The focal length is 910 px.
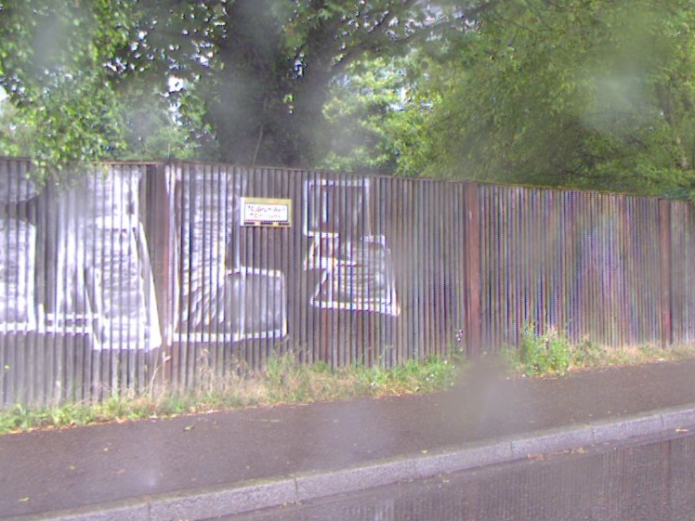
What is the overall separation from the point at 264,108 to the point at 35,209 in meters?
3.16

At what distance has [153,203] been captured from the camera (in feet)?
25.5

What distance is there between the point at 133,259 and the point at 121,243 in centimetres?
18

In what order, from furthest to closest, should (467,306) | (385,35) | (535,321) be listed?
(535,321)
(467,306)
(385,35)

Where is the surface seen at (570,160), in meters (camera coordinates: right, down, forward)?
(3.58, -1.56, 15.21)

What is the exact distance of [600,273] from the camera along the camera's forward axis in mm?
12243

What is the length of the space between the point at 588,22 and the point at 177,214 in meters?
4.19

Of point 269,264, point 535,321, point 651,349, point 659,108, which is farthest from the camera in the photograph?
point 659,108

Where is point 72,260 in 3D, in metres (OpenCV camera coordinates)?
(-2.27, 0.00, 7.36)

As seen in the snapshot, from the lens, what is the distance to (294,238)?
876 cm

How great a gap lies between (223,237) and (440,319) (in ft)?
9.70

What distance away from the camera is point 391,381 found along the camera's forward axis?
29.2 feet

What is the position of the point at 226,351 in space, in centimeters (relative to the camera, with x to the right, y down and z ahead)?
(-111, 79, 826)

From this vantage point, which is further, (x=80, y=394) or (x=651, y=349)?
(x=651, y=349)

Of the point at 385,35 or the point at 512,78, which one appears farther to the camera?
the point at 512,78

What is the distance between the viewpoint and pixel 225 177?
819 centimetres

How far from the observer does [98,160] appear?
7229mm

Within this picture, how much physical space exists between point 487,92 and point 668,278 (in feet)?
11.6

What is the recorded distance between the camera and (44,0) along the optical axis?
20.8 ft

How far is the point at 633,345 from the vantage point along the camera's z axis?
11.9 m

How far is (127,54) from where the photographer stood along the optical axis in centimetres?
1028

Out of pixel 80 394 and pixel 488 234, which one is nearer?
pixel 80 394

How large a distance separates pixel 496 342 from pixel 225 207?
12.4 ft
